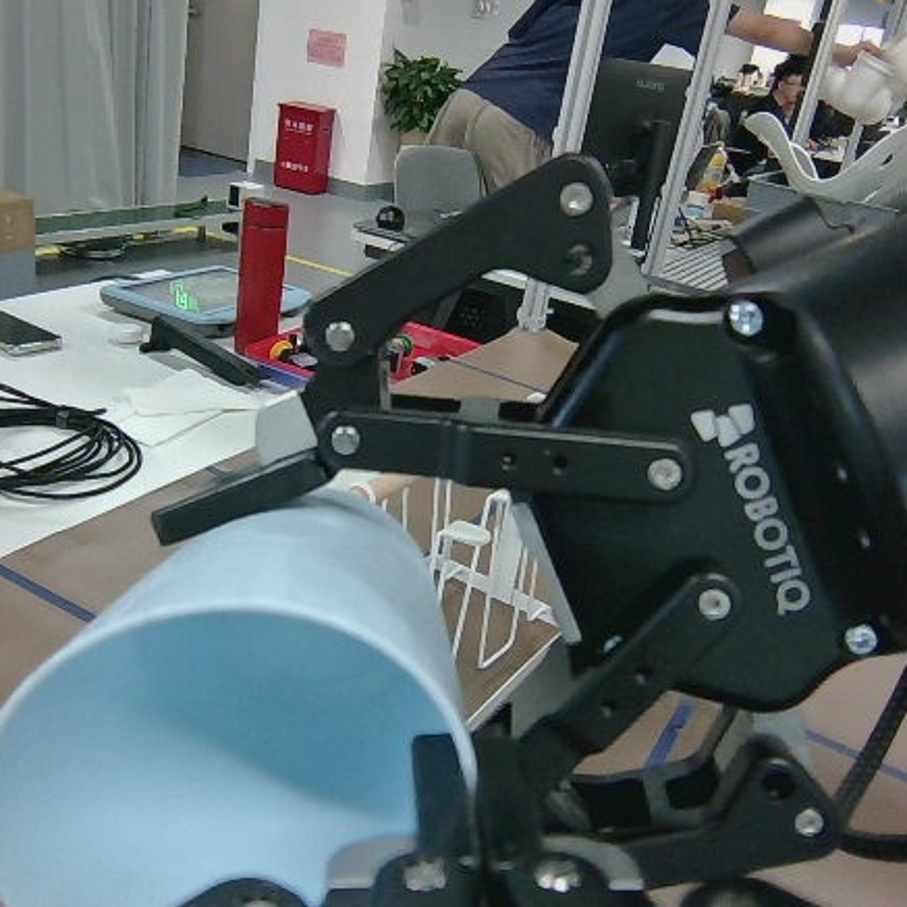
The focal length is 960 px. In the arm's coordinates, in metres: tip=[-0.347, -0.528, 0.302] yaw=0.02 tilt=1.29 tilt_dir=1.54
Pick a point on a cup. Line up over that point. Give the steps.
Cup: pixel (218, 735)
Going straight down, the gripper lands: below the picture
Error right in the picture ≈ -0.047 m
Error up in the picture ≈ 0.030 m
Picture right, in the arm's axes = (cos(yaw), sin(yaw)) = (cos(0.02), sin(0.02)) = (1.000, 0.020)
Picture up, in the arm's axes = (-sin(yaw), cos(yaw)) = (-0.020, 1.000)
Move = error right × picture right + error up × picture up = -0.047 × (1.000, 0.020) + 0.030 × (-0.020, 1.000) = (-0.048, 0.029) m
Target = tip + move = (-0.347, -0.528) + (-0.048, 0.029) = (-0.395, -0.499) m
Length of the move = √((-0.048)² + 0.029²) = 0.056 m
Lined up to begin with (within 0.02 m)? 0.056 ≥ 0.02, so no
